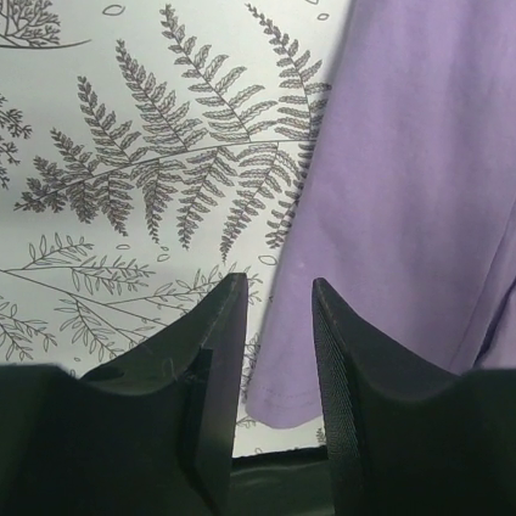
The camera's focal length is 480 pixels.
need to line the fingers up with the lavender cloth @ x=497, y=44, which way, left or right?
right

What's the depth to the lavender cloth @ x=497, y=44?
around 7.9 inches

